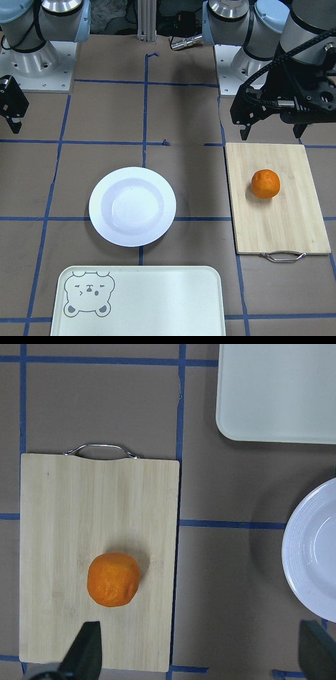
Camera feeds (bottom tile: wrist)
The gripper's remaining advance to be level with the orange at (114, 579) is 264 millimetres.
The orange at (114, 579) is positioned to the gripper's left.
